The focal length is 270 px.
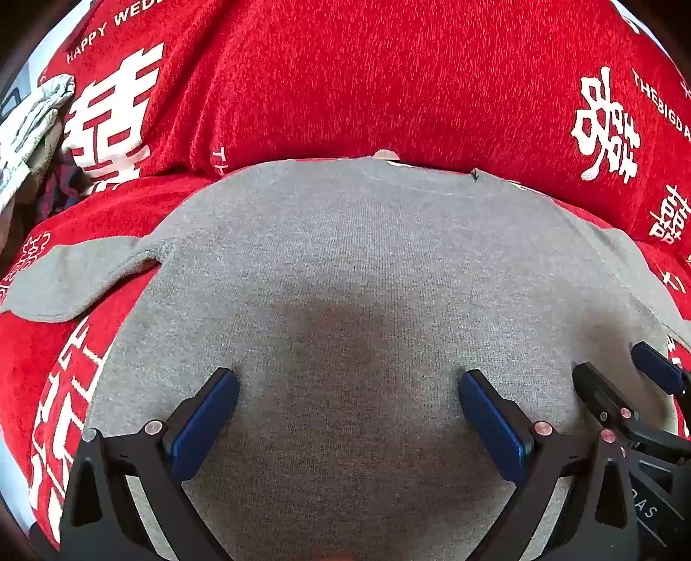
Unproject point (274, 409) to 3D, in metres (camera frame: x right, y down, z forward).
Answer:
(-0.030, 0.048, 0.100)

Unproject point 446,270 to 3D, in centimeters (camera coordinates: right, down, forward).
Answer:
(6.1, -1.5, 15.6)

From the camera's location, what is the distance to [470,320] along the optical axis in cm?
13.0

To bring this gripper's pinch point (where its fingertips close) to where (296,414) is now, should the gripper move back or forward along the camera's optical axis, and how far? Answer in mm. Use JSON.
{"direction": "back", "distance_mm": 31}

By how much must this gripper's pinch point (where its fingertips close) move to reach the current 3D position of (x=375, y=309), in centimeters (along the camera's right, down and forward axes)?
(1.4, -2.7, 0.5)

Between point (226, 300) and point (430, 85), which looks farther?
point (430, 85)

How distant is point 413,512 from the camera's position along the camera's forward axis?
72mm

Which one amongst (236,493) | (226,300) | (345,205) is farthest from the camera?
(345,205)

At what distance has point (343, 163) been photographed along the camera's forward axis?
0.278m

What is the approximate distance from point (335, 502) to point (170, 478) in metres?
0.059

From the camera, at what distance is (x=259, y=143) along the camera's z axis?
12.15 inches

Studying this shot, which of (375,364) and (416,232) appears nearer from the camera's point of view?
(375,364)

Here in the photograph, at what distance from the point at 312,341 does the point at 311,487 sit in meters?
0.065

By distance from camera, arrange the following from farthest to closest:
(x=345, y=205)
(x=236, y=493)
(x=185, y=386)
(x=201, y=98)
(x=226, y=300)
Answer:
(x=201, y=98)
(x=345, y=205)
(x=226, y=300)
(x=185, y=386)
(x=236, y=493)

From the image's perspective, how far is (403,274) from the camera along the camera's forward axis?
15.2 centimetres

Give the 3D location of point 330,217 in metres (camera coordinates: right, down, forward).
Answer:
(-0.013, -0.058, 0.194)

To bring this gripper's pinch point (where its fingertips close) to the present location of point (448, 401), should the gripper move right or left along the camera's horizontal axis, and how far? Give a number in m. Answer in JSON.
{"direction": "right", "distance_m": 0.043}

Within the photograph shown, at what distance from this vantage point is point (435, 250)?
169 mm

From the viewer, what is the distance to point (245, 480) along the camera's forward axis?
0.262ft

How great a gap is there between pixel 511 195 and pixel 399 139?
0.149 meters

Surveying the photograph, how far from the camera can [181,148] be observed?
305 mm

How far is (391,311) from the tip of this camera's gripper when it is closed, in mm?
34

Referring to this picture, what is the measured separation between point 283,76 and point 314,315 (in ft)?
0.969

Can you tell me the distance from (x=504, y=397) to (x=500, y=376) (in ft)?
0.035

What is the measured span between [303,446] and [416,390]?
5.2 cm

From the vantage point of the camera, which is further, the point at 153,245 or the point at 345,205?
the point at 345,205

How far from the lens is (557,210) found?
22.9 centimetres
